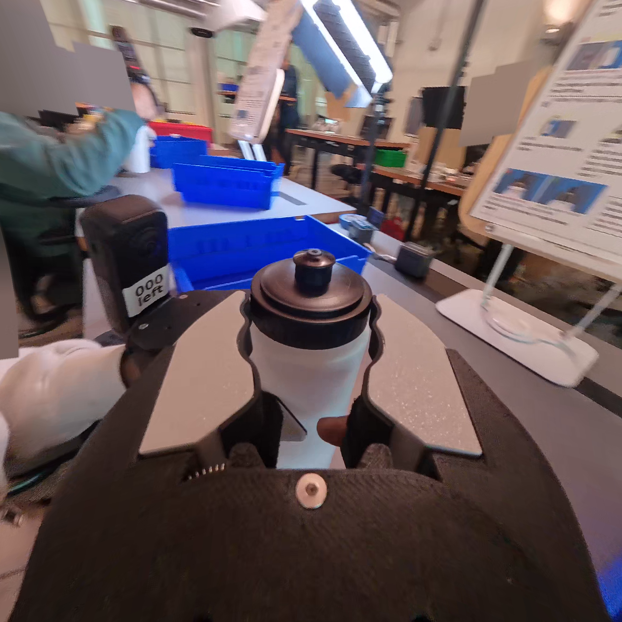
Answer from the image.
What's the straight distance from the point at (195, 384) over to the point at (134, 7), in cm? 767.4 cm
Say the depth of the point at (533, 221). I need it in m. 0.387 m
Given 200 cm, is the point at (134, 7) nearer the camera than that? No
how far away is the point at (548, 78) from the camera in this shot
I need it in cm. 36.5 cm
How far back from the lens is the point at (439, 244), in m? 2.319 m
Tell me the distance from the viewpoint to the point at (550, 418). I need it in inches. 13.1 in
